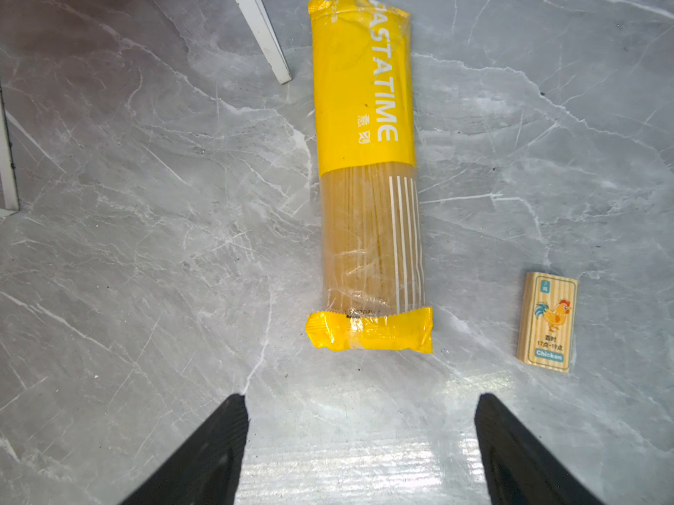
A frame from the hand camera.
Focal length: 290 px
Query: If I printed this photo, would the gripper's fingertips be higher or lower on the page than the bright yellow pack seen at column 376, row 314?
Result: In the photo, the gripper's fingertips appear lower than the bright yellow pack seen at column 376, row 314.
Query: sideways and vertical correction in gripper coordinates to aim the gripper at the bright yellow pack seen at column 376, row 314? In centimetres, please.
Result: Move 0.9 centimetres right and 3.3 centimetres down.
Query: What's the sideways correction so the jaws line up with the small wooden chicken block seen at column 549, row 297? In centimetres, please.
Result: Approximately 13.0 centimetres right.
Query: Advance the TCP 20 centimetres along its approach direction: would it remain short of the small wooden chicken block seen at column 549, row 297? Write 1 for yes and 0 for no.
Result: 0
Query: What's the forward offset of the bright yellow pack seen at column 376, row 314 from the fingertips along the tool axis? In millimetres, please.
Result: I'd say 85 millimetres.
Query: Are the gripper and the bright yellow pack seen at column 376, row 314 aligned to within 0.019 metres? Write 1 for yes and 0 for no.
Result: 0
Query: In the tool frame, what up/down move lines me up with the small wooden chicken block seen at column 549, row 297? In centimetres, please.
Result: Move the gripper 3.2 centimetres down.
